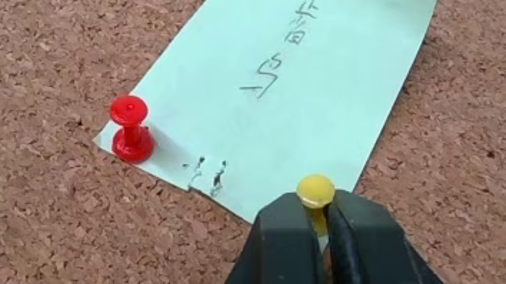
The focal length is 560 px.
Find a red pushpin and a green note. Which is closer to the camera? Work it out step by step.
Red pushpin: pixel (132, 124), depth: about 10.2 cm
Green note: pixel (302, 73), depth: about 12.8 cm
Compare the depths: 10.2 < 12.8
Closer: red pushpin
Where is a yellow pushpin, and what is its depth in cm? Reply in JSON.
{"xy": [315, 194], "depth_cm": 9.6}
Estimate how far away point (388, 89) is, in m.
0.13
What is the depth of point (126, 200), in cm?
10.7
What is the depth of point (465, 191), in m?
0.12
